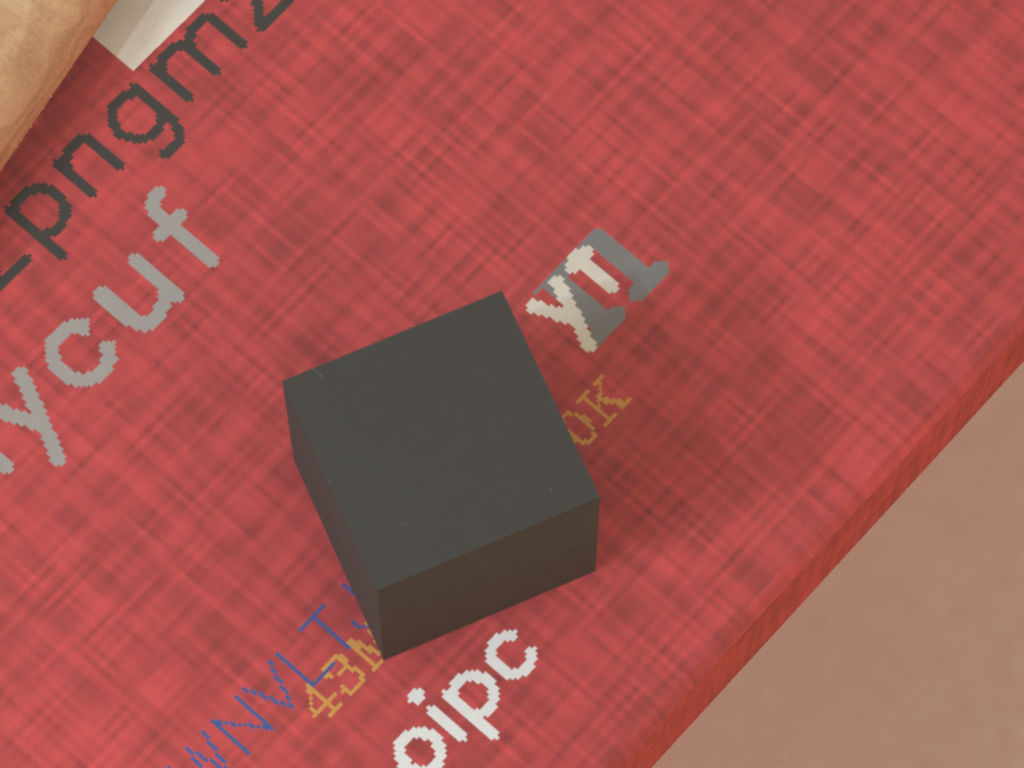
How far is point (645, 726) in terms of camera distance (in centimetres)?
73.3

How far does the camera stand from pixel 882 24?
2.558ft

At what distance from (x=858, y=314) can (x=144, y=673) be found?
0.144m

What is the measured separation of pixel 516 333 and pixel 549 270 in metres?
0.050

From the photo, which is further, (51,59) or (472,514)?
(51,59)

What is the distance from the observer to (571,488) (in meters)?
0.705

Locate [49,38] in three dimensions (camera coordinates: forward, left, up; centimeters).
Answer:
(75.5, 8.3, 6.2)

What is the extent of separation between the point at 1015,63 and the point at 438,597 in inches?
6.09

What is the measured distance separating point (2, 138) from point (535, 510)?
0.410 feet

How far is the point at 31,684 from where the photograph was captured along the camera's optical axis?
2.412 ft

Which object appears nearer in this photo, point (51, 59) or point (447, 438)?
point (447, 438)

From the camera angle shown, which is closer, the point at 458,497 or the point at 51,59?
the point at 458,497

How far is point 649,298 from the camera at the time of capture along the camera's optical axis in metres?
0.761

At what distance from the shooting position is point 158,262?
0.763 metres

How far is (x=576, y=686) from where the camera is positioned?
73.5 cm

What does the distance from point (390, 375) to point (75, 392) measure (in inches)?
2.82

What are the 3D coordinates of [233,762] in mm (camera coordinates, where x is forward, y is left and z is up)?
(730, 48, -66)

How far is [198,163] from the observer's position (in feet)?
2.526

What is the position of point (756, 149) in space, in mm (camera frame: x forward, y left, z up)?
(771, -45, 43)

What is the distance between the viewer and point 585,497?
704 millimetres

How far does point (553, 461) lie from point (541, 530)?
1.2cm
